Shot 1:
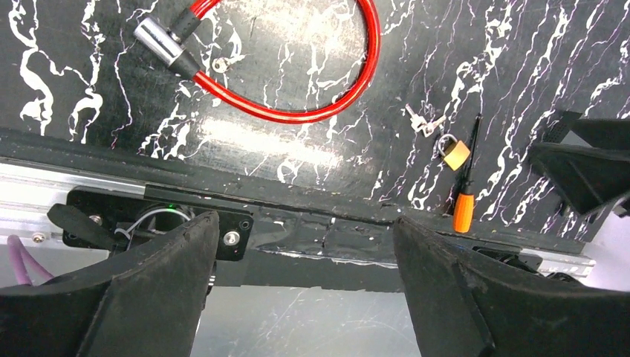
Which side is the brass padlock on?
right
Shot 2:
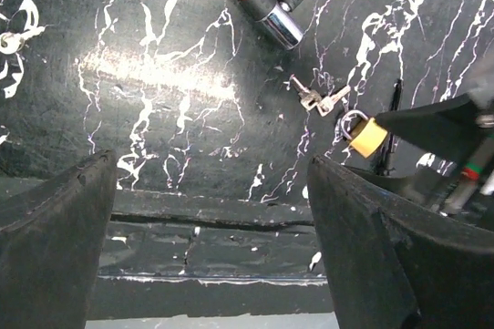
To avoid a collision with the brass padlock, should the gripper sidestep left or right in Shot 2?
left
